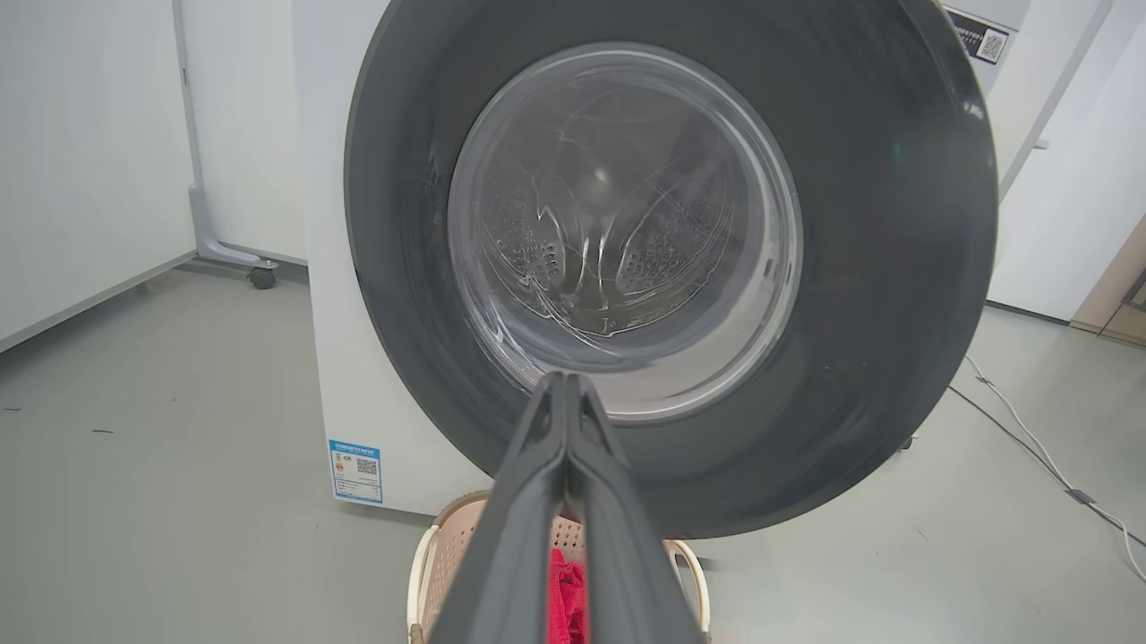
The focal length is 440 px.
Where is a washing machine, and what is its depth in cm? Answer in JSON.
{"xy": [654, 195], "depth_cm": 41.7}
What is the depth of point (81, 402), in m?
0.570
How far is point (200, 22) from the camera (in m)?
0.817
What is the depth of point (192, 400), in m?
0.631
